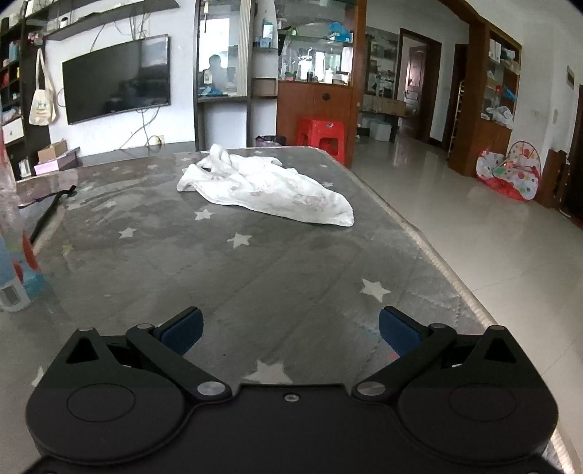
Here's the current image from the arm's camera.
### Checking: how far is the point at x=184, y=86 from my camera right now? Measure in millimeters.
Estimated at 1746 millimeters.

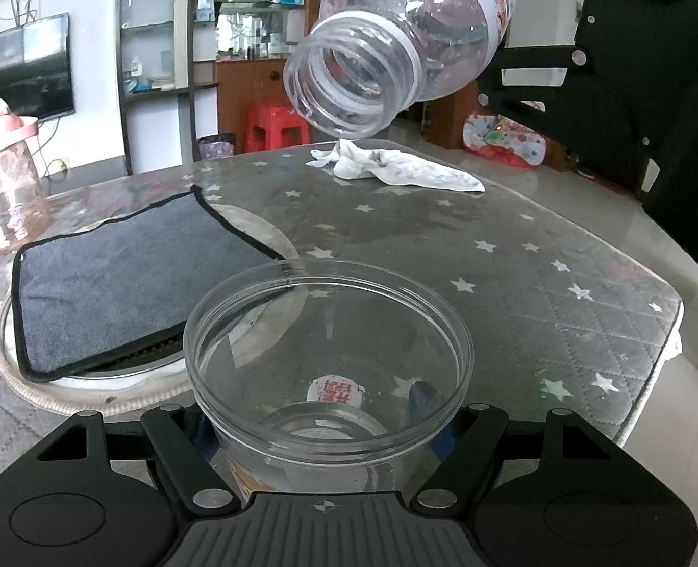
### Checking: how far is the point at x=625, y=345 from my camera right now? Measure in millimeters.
Estimated at 263 millimeters.

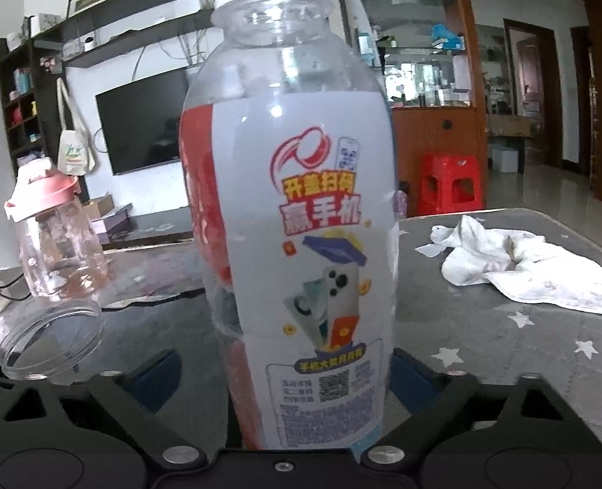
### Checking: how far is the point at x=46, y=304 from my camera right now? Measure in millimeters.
Estimated at 363 millimeters.

